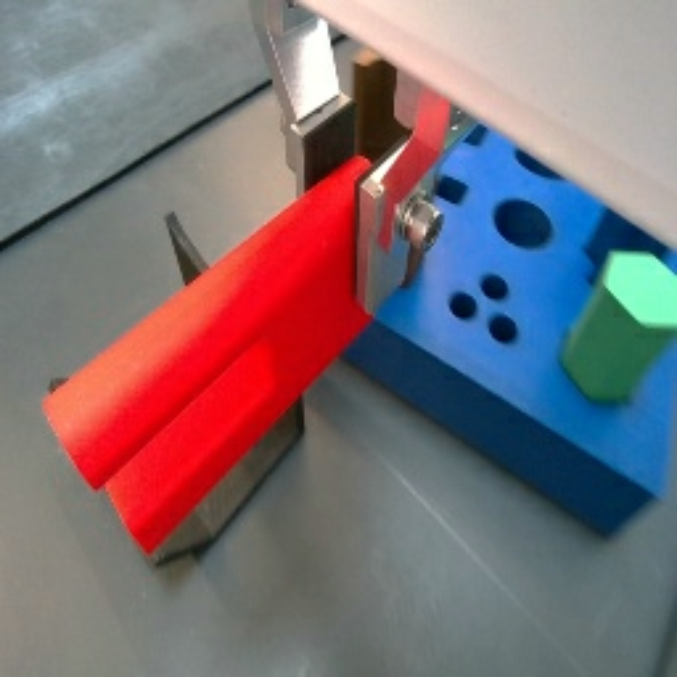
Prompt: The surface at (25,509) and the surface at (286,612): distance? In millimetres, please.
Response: Roughly 171mm in a straight line.

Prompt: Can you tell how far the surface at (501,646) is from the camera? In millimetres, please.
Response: Roughly 219mm.

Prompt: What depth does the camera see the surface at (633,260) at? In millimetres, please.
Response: Estimated at 212mm.

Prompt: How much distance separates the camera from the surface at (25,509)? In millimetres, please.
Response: Somewhere near 253mm.

